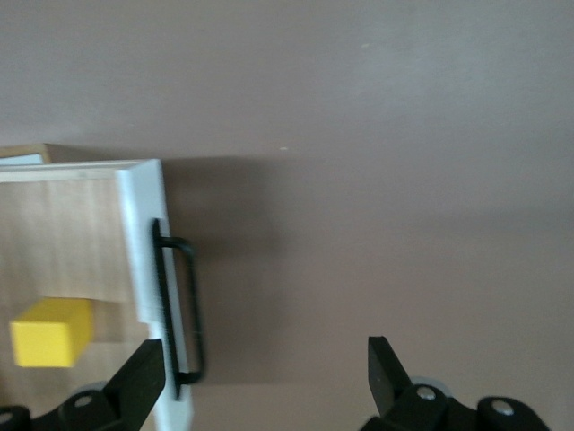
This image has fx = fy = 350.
Before approaching the handle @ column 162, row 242, how far must I move horizontally and vertically to be lined up?
[A] 0.108 m right, 0.016 m up
[B] 0.108 m left, 0.016 m up
Answer: [B] 0.108 m left, 0.016 m up
Does the TCP fall short of the yellow block after 0.092 m along its heading?
[A] No
[B] Yes
Answer: [B] Yes
The yellow block left of the gripper?
[A] Yes
[B] No
Answer: [A] Yes
How far must the end effector move forward until its tips are level with the handle?
[A] 0.590 m
[B] 0.170 m
[C] 1.099 m
[D] 0.316 m
Answer: [B] 0.170 m
